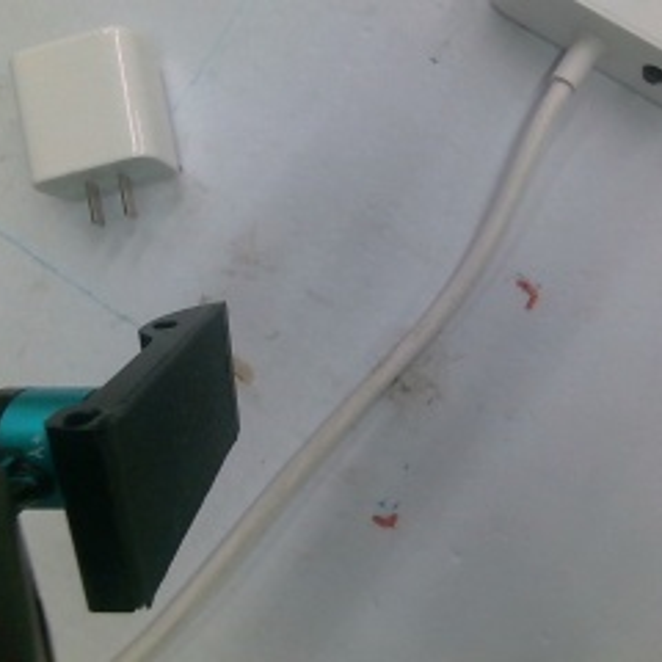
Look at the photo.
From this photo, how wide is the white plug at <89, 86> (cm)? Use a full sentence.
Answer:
The true width of the white plug at <89, 86> is 4.8 cm.
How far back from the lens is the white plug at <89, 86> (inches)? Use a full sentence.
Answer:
The depth of the white plug at <89, 86> is 8.1 in.
